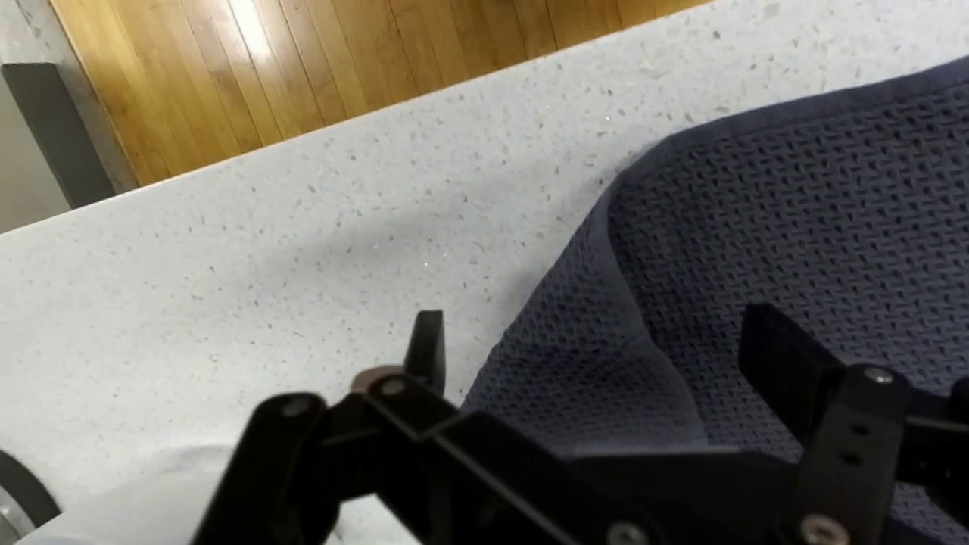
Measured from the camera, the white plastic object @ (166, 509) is 26.1 cm away.
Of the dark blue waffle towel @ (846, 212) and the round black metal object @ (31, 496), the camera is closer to the dark blue waffle towel.
